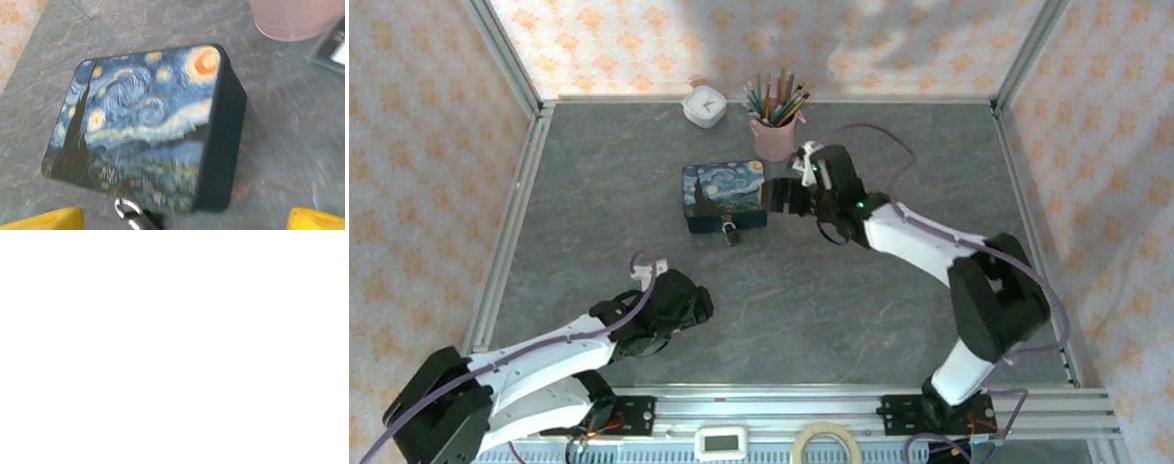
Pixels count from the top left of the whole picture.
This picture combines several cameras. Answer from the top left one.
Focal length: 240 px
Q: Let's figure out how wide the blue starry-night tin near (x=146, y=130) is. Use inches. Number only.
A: 7.2
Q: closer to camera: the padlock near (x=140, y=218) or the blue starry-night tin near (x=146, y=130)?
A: blue starry-night tin
